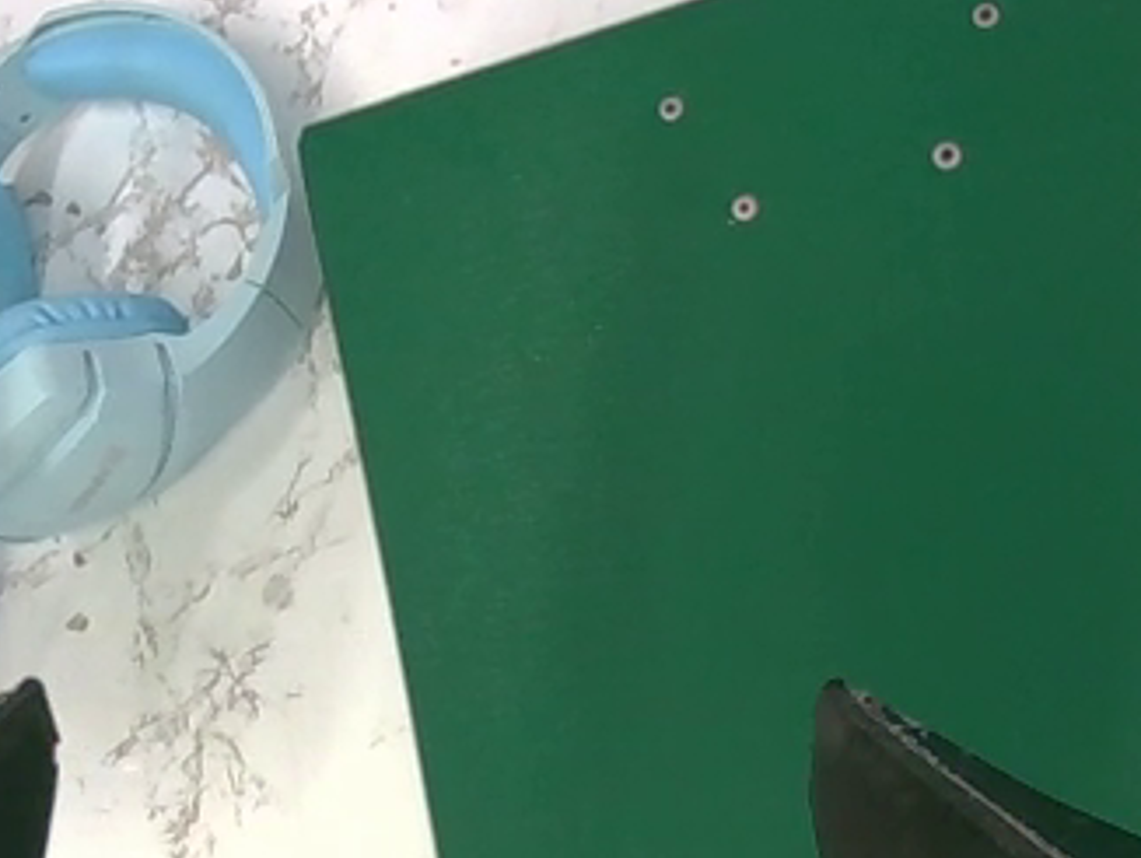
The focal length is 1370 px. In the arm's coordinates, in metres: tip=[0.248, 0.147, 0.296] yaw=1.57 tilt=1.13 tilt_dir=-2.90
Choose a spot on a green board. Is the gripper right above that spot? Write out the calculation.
Green board: at (1107, 404)
Spot straight below the gripper: (879, 778)
Error right in the image ≈ 0.070 m
Error up in the image ≈ 0.090 m
Image right, in the arm's axes = (cos(yaw), sin(yaw)) = (cos(1.57), sin(1.57)) = (0.001, 1.000)
Image up, in the arm's axes = (-sin(yaw), cos(yaw)) = (-1.000, 0.001)
Move = error right · image right + error up · image up = 0.070 · (0.001, 1.000) + 0.090 · (-1.000, 0.001) = (-0.090, 0.070) m
Target = tip + move = (0.248, 0.147) + (-0.090, 0.070) = (0.158, 0.217) m
Distance to move = √((-0.090)² + 0.070²) = 0.114 m
Lined up (within 0.02 m)? 0.114 ≥ 0.02, so no
